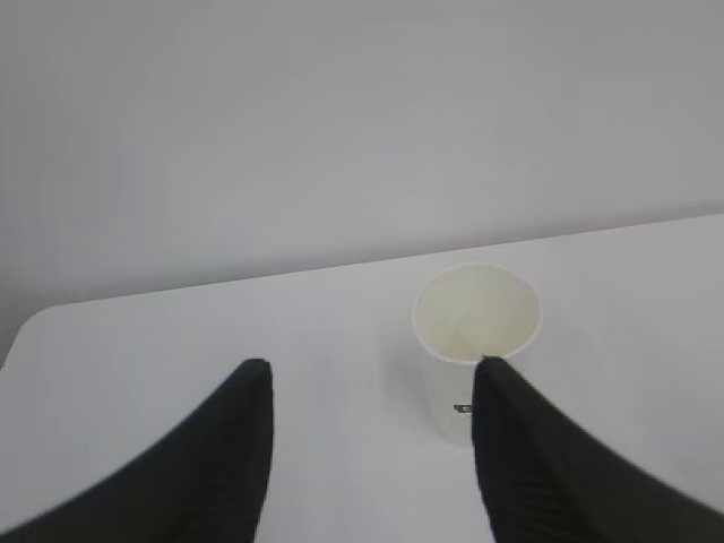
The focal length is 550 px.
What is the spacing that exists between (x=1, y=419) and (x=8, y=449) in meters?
0.036

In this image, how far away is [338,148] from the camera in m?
0.512

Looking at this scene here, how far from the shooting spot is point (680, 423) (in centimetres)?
41.8

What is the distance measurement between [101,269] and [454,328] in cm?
37.8

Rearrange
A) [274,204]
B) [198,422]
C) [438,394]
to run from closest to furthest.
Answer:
[198,422]
[438,394]
[274,204]

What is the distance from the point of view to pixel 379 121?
49.7 cm

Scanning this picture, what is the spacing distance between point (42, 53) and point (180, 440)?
1.446 ft

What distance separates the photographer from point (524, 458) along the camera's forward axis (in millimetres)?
88

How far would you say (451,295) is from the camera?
15.86 inches

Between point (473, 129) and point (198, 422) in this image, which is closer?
point (198, 422)

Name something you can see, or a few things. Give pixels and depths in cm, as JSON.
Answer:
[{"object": "small white tapered paper cup", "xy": [475, 341], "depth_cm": 42.8}]

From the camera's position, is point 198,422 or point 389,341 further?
point 389,341

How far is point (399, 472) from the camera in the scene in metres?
0.407

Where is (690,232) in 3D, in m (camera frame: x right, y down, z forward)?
(0.340, -0.021, 0.582)

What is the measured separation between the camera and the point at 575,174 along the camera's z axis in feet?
1.864

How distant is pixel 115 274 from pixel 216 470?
0.559 m

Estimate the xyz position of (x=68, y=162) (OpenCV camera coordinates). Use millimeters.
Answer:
(-258, -80, 492)

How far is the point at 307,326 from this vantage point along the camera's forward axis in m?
0.524
